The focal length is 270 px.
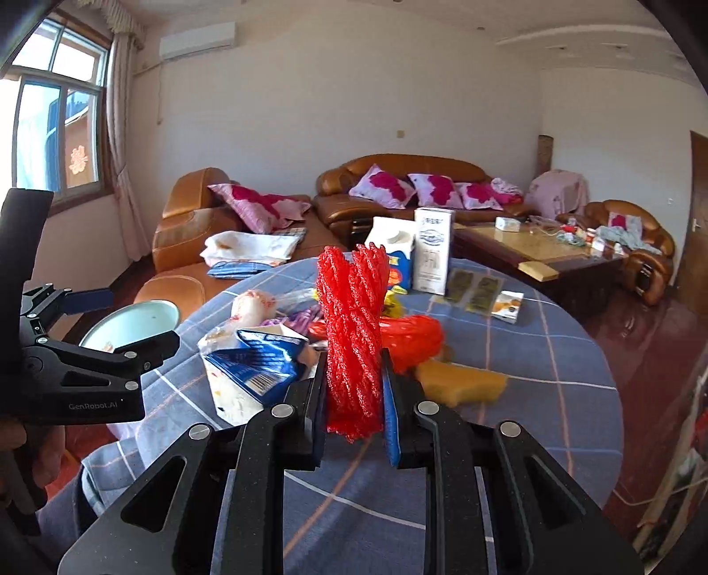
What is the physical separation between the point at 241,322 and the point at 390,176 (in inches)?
93.09

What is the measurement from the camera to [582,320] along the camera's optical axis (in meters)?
1.25

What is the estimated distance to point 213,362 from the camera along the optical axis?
18.8 centimetres

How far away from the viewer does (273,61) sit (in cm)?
195.3

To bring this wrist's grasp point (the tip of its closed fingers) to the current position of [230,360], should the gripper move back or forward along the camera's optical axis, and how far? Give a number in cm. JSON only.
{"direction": "forward", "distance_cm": 6.1}

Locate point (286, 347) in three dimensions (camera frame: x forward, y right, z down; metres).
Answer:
(0.206, -0.049, 0.044)

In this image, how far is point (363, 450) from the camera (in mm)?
195

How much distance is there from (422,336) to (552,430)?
0.16 metres

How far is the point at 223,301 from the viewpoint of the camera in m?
0.40

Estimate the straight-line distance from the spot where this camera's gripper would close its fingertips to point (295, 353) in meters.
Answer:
0.09

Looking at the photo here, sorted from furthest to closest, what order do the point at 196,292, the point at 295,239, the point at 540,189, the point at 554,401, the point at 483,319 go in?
the point at 540,189 → the point at 295,239 → the point at 196,292 → the point at 483,319 → the point at 554,401

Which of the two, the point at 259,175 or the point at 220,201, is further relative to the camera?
the point at 259,175

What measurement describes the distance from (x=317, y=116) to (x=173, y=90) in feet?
5.25

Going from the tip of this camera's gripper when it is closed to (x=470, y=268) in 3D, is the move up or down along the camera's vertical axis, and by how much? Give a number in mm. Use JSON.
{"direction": "up", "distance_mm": 79}

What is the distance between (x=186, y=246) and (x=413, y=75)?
9.808 ft

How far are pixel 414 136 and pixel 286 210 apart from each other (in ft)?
6.15

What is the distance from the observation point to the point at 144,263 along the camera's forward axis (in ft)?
7.38

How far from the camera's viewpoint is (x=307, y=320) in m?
0.30

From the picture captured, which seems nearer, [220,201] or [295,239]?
[295,239]

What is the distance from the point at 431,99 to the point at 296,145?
5.584ft

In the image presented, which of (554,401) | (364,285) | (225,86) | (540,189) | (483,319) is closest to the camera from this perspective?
(364,285)

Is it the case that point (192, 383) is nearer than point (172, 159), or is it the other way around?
point (192, 383)

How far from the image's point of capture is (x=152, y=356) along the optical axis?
12.4 cm

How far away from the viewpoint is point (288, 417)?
7.1 cm

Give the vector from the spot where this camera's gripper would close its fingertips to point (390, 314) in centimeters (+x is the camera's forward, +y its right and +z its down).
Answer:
(17.6, 4.4, -0.9)

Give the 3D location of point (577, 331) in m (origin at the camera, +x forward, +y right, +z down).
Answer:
(0.297, 0.337, 0.061)

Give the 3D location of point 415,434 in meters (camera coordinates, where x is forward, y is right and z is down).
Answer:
(0.067, 0.018, 0.040)
